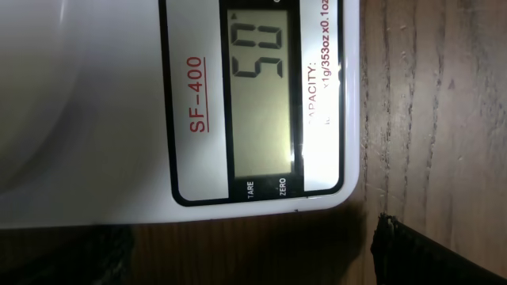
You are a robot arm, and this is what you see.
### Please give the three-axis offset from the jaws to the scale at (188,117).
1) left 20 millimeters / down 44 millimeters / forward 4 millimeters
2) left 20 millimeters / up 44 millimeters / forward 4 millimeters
2

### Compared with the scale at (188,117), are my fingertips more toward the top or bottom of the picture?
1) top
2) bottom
2

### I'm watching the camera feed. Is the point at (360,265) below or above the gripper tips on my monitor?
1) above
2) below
2

